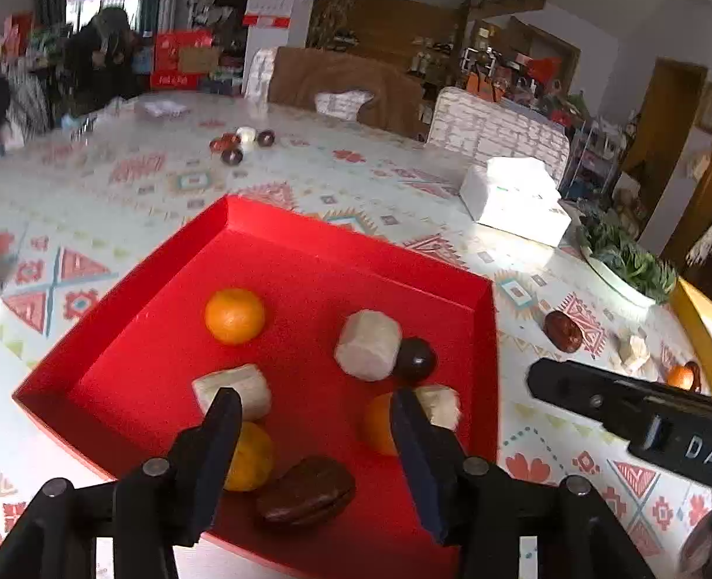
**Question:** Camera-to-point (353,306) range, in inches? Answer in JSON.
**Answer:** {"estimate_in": 11}

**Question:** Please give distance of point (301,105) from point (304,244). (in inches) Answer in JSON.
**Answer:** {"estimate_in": 29}

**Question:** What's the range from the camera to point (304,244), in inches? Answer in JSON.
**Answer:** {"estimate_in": 12}

